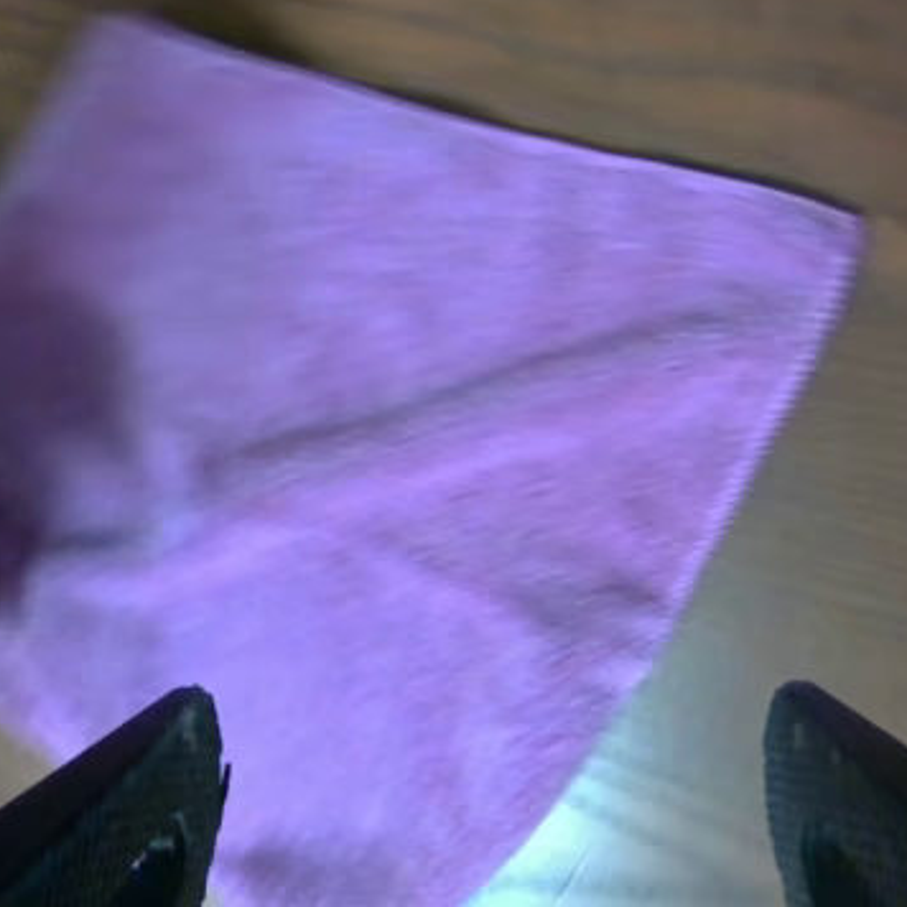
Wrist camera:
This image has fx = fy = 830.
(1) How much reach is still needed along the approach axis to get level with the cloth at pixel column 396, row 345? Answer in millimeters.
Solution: Around 176 millimeters to go.
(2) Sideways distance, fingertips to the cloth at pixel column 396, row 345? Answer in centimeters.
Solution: 2.8 centimeters left.
